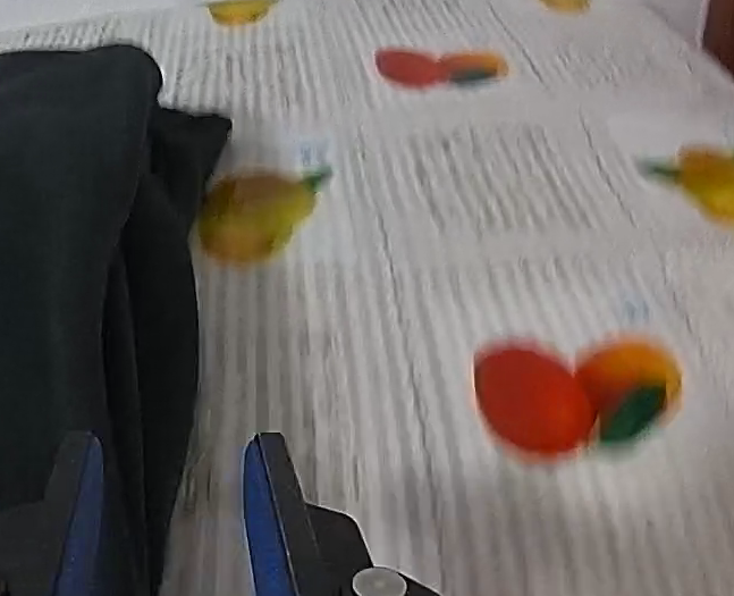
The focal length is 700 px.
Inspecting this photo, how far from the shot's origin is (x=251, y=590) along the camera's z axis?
0.670 feet

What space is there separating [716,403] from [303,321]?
0.175 m

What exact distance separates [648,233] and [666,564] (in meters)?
0.165

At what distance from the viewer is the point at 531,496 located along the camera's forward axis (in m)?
0.232

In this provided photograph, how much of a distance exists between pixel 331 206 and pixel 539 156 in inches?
4.70

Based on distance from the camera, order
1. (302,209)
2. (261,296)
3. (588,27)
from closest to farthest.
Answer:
(261,296)
(302,209)
(588,27)

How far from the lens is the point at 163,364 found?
9.30 inches

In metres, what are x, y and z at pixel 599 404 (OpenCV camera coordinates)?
(0.091, 0.040, 0.258)

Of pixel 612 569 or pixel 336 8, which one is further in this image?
pixel 336 8

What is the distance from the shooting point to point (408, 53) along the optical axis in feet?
1.444

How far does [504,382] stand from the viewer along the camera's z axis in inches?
10.40

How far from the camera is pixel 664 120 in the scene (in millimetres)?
395

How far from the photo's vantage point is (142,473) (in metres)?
0.199

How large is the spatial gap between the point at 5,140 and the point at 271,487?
21.2 cm

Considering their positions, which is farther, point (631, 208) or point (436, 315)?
point (631, 208)

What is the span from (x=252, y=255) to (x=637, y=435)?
179 millimetres

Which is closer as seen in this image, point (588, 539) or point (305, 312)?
point (588, 539)

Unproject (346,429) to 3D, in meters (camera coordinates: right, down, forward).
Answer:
(-0.006, 0.046, 0.247)

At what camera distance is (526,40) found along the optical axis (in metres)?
0.459

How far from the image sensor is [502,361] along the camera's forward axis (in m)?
0.270

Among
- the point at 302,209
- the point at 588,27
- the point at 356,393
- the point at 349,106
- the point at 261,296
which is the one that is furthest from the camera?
the point at 588,27

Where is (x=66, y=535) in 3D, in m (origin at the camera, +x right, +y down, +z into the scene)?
(-0.037, 0.031, 0.081)

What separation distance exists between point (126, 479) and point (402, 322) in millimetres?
131
